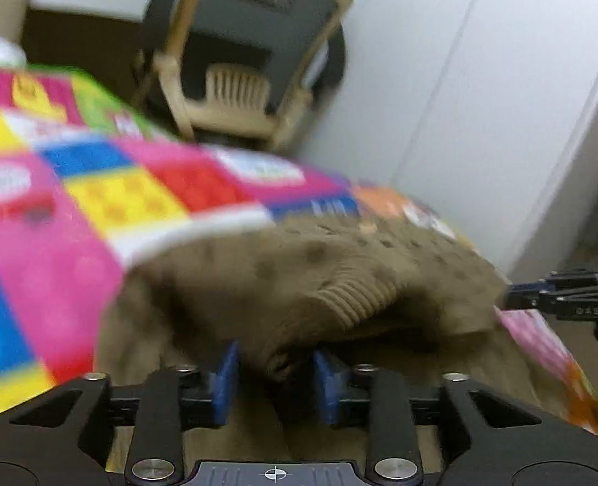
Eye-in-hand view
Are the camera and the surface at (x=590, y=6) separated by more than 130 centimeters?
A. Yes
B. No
B
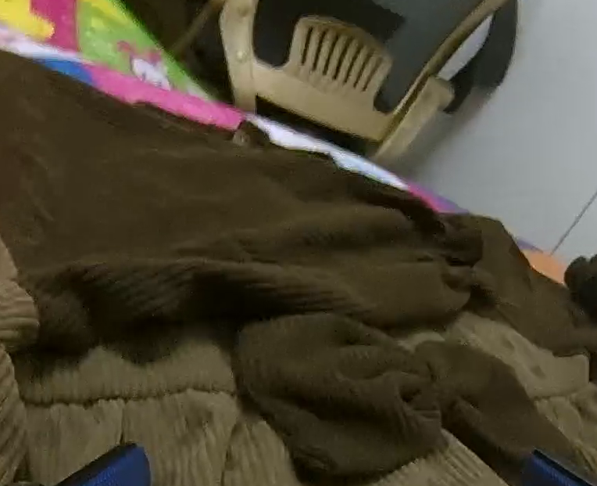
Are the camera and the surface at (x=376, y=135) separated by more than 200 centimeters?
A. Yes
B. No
B
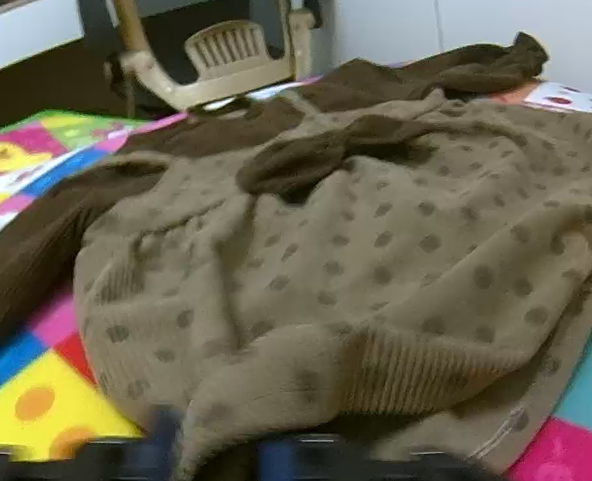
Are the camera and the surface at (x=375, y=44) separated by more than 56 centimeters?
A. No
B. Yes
B
